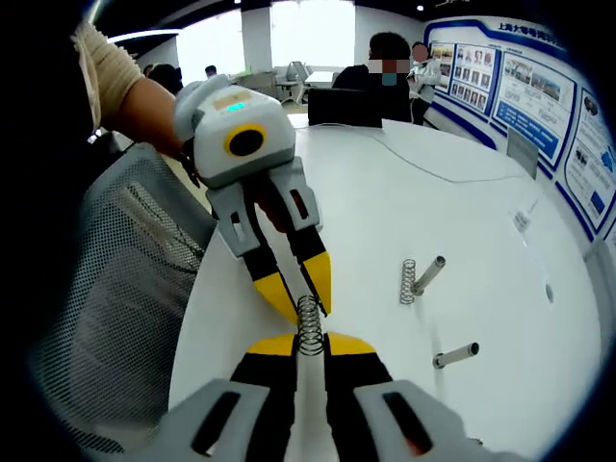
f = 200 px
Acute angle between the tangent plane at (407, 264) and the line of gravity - 90°
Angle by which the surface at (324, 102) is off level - 77°
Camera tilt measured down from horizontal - 48°
